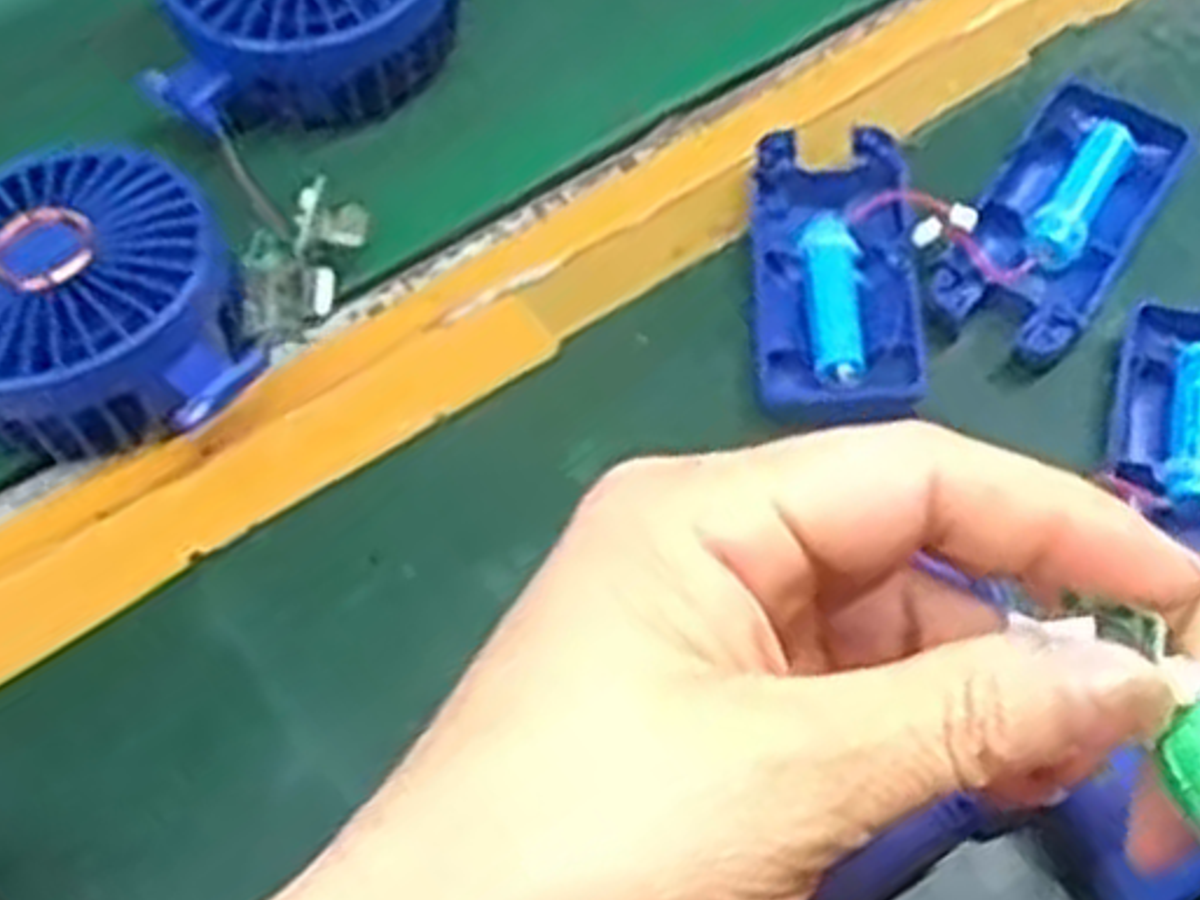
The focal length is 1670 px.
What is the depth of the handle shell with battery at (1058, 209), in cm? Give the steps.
Endpoints: (1096, 90), (949, 338)
True span ≈ 8.4 cm
Apparent span = √((1096 - 949)² + (338 - 90)²) = 288 px
Depth = focal length · true span / apparent span = 1670 · 8.4 / 288 = 48.7 cm
